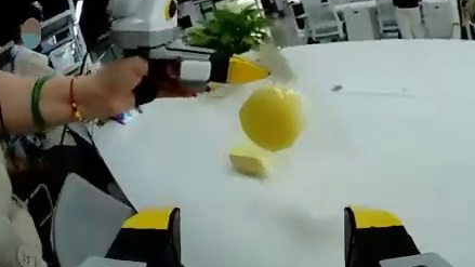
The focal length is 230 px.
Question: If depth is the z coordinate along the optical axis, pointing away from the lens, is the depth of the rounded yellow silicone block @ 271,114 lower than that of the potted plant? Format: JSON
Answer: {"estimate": "yes"}

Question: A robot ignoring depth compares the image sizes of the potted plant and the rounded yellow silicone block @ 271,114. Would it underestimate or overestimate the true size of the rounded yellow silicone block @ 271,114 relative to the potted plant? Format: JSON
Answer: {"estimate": "overestimate"}

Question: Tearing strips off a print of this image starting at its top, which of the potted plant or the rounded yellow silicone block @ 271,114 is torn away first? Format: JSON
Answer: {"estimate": "the potted plant"}

